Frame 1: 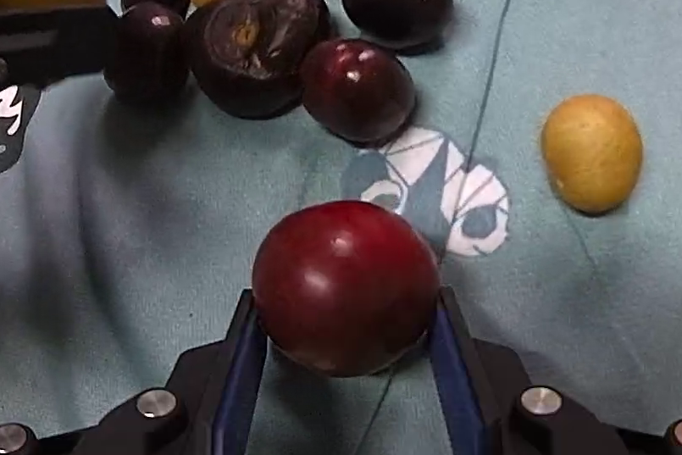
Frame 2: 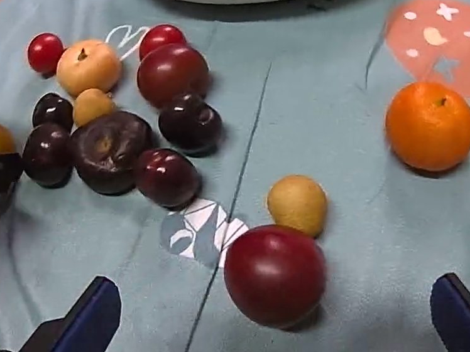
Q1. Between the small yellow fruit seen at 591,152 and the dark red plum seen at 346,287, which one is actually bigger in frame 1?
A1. The dark red plum

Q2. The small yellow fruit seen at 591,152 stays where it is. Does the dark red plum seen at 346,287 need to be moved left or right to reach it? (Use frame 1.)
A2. Right

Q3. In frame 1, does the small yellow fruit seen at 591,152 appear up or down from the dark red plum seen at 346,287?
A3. Up

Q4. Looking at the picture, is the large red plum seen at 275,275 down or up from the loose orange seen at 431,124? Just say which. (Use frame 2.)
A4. Down

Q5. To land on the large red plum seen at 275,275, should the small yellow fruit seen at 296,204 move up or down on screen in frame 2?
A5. Down

